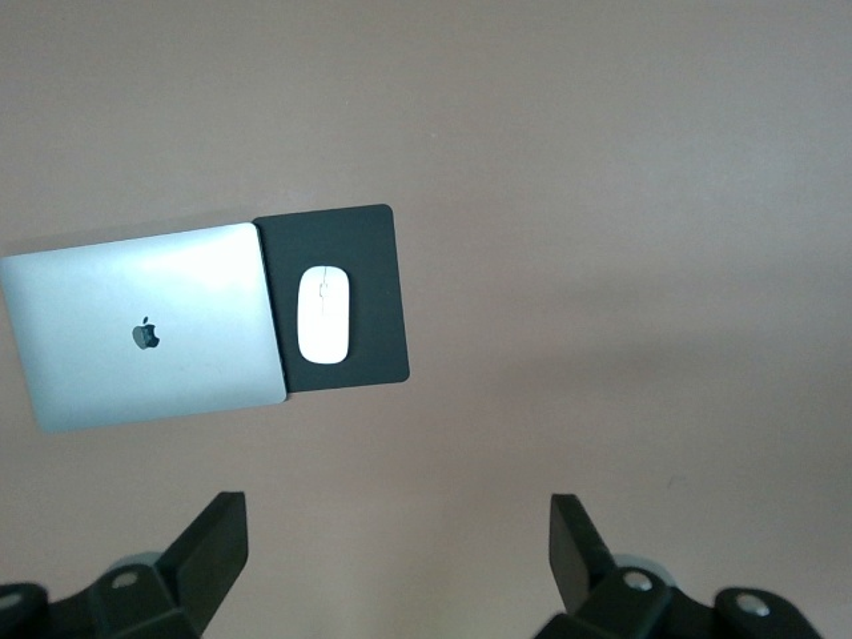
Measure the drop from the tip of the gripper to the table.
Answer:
44.4cm.
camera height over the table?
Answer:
59.8cm.
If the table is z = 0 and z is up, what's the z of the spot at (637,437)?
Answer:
0.0cm.
